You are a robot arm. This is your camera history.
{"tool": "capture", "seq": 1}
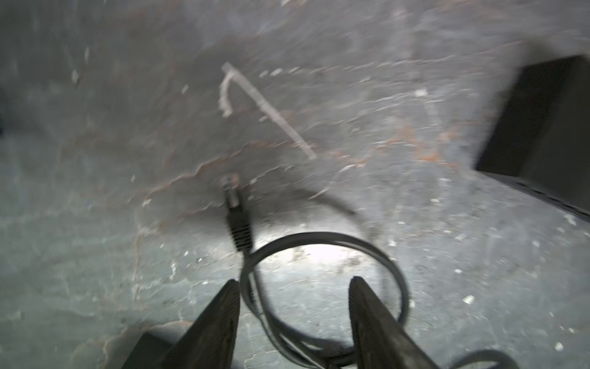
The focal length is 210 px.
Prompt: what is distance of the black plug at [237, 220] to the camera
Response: 4.9in

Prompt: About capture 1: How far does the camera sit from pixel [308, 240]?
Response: 5.0in

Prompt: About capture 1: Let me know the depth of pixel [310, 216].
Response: 5.4in

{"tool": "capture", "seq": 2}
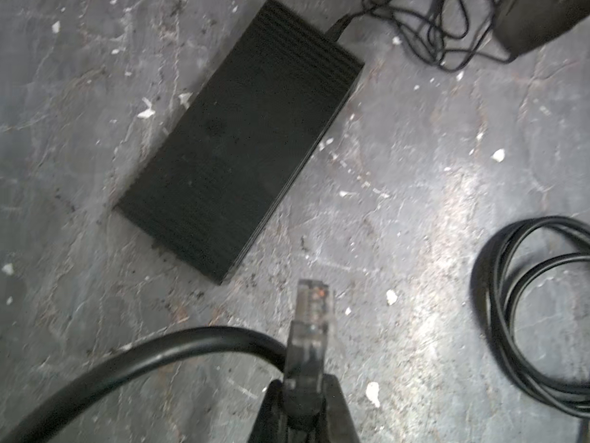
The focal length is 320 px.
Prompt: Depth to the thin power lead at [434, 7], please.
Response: 8.5in

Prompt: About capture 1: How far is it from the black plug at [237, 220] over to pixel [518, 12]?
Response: 8.4in

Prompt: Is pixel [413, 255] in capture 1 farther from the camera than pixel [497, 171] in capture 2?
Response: No

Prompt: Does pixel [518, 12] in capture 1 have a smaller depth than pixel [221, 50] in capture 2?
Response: Yes

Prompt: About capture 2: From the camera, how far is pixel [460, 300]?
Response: 7.7in

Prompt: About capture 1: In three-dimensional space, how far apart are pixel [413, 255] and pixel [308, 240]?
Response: 3.2in

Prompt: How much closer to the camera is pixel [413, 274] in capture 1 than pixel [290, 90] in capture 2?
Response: 1.0in

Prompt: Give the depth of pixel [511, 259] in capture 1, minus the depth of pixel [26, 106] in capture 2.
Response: -1.4in

